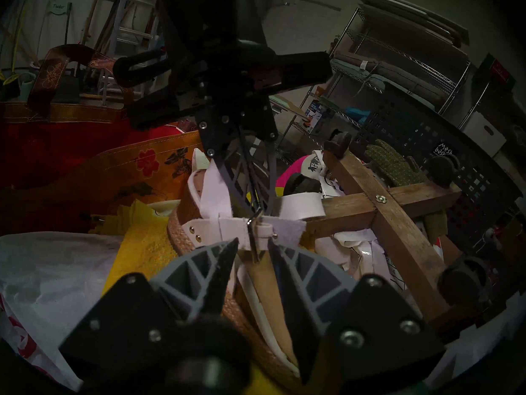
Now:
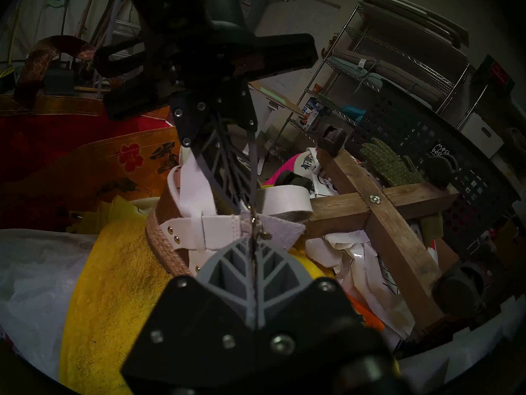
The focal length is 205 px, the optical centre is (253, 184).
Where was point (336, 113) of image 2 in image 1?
[339, 115]
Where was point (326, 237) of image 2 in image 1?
[335, 235]
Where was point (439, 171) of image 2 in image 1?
[441, 170]
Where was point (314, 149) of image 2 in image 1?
[319, 152]
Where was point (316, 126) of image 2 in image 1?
[320, 129]
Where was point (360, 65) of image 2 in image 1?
[362, 67]
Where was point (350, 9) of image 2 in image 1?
[350, 11]
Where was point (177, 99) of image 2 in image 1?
[203, 113]
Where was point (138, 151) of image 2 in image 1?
[154, 157]
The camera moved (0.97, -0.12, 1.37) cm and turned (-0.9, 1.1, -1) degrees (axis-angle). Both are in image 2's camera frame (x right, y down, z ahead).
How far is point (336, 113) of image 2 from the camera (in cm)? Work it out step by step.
Match in image 1: (339, 115)
Lens distortion: small
Without the rotation = (339, 115) rotated by (0.9, -1.1, 1) degrees = (336, 113)
Parallax in x = 336 - 336 = 0 px, too small to triangulate
Depth by eye: about 208.7 cm
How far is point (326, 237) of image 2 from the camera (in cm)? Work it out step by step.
Match in image 1: (335, 235)
Lens distortion: small
Without the rotation = (335, 235) rotated by (0.9, -1.1, 1) degrees = (329, 233)
Parallax in y = 233 - 237 = -4 px, too small to triangulate
Depth by eye: about 26.1 cm
